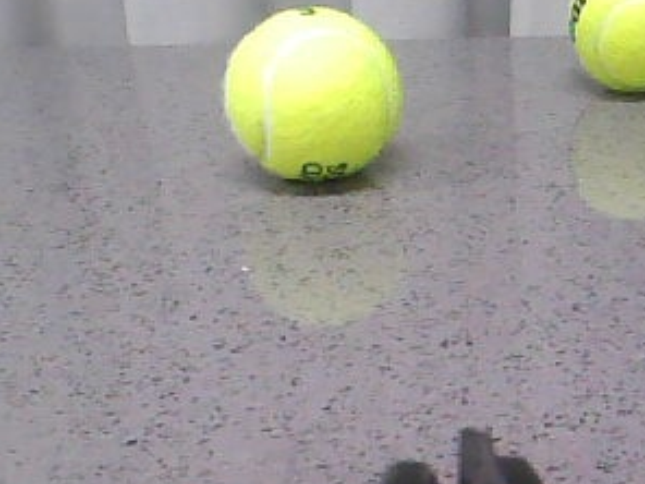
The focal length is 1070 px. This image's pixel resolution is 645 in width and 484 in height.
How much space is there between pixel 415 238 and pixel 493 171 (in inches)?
2.88

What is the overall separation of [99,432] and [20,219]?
16.7 centimetres

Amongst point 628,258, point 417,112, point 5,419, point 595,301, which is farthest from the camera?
point 417,112

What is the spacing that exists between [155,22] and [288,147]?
28.9 cm

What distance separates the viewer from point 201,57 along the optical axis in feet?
2.113

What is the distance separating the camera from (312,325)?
1.058 ft

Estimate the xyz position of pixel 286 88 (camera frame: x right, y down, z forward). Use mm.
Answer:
(-13, -56, 400)

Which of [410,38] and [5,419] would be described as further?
[410,38]

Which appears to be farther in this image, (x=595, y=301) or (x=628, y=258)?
(x=628, y=258)

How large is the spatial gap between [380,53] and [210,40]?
28.0cm

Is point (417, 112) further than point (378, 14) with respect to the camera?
No

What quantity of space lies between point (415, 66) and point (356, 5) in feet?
0.253

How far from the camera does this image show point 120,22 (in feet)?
2.237

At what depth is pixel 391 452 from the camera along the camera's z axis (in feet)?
0.846

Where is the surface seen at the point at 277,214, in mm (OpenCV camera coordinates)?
(-17, -10, 407)

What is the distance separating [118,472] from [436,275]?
12.7 centimetres

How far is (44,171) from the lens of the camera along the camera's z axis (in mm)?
476

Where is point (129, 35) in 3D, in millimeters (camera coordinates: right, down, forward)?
(-116, -125, 678)

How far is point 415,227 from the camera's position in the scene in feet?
1.262

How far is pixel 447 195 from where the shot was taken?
1.348ft

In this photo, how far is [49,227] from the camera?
41.5cm

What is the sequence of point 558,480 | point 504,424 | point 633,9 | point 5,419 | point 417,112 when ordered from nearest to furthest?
point 558,480 < point 504,424 < point 5,419 < point 633,9 < point 417,112

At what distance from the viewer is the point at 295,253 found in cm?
37.3
